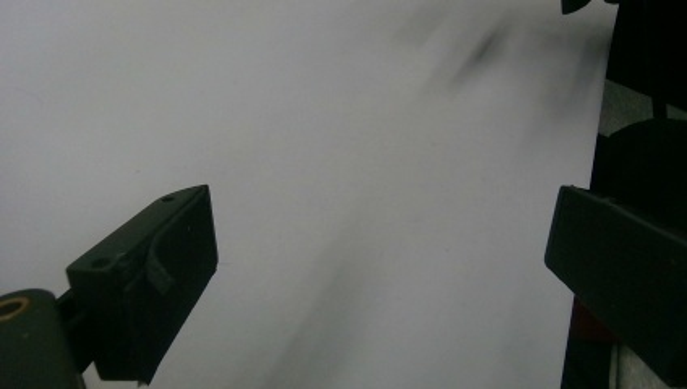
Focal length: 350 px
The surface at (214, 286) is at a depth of 172 mm.
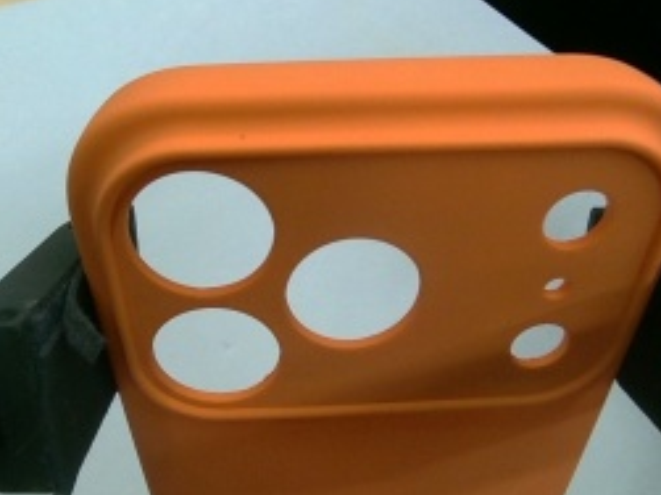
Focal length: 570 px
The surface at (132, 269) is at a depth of 73 mm.
